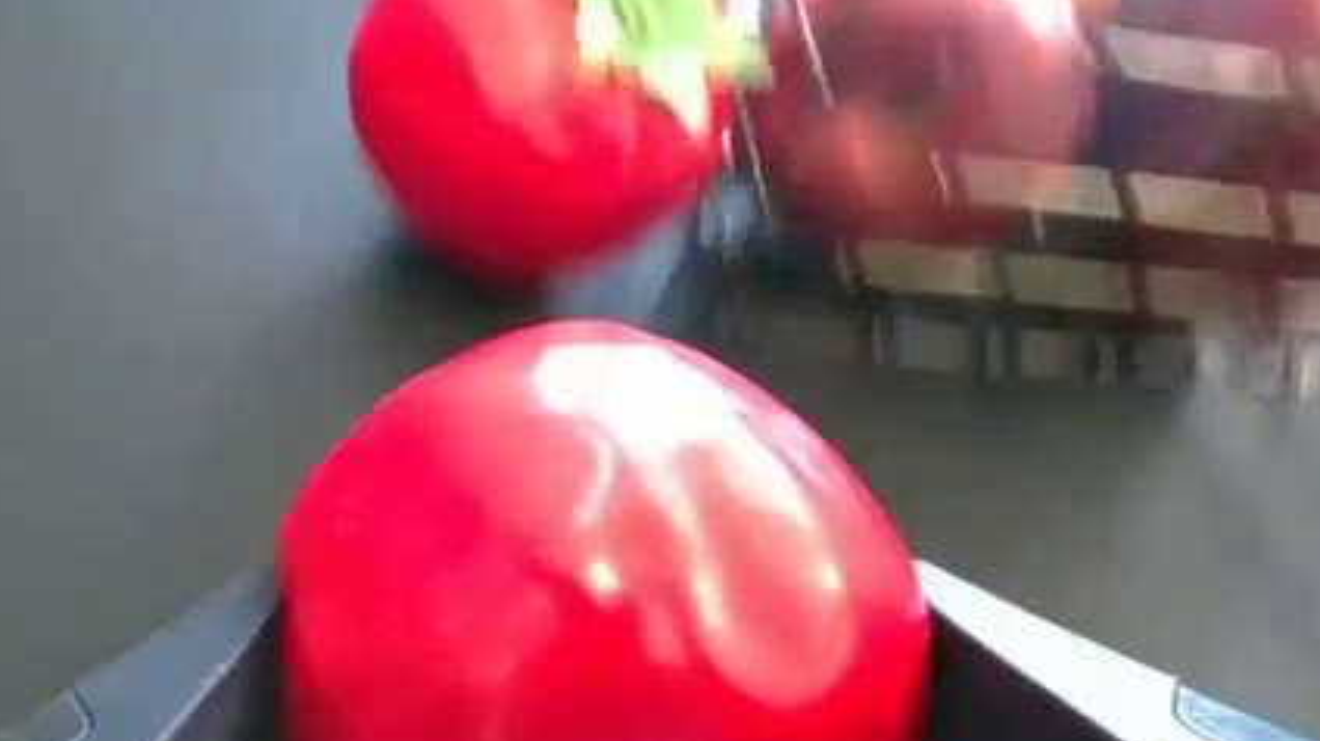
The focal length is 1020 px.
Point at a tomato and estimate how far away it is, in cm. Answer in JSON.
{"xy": [602, 702], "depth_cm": 7.8}
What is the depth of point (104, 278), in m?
0.188
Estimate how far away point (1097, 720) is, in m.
0.071
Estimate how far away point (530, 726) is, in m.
0.078
